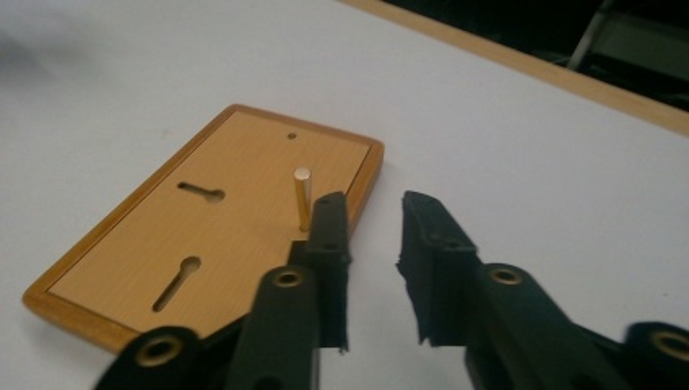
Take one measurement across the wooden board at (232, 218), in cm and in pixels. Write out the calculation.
Physical size ≈ 17.6 cm
Edge pixels: (95, 342), (333, 128)
Size in pixels = sqrt((333 - 95)^2 + (342 - 128)^2) = 320 px
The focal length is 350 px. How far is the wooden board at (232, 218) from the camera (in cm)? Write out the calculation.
Depth = focal length * physical size / size in pixels = 350 * 17.6 / 320 = 19.3 cm
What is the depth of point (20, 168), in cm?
23.2
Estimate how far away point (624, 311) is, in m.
0.189
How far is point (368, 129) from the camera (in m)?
0.283
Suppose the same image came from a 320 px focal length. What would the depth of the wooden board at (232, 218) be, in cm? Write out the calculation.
Depth = focal length * physical size / size in pixels = 320 * 17.6 / 320 = 17.6 cm
